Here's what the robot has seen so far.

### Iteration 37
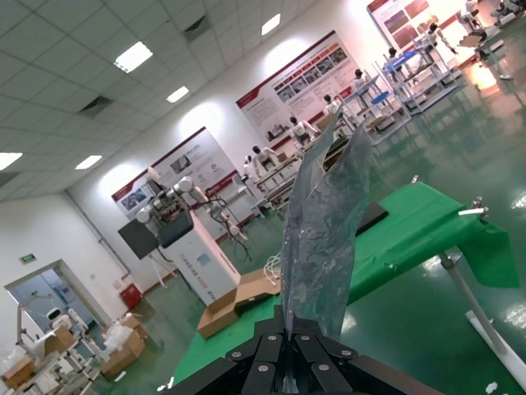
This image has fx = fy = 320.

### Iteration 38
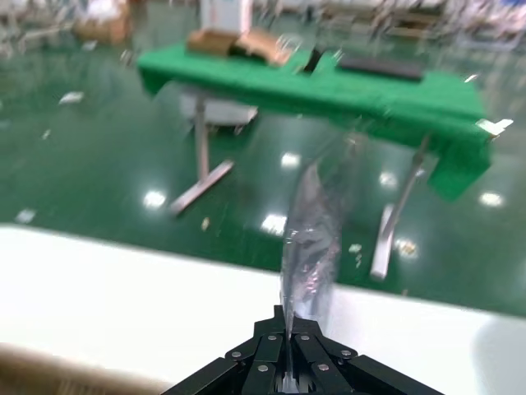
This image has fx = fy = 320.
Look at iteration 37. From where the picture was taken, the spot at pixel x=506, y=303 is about 149 cm away.
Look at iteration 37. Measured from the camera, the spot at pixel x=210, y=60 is 819 cm away.
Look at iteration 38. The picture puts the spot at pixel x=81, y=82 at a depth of 313 cm.
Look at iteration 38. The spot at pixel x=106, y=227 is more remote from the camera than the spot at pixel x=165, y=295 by 115 cm.
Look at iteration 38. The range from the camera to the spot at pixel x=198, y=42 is 129 cm.
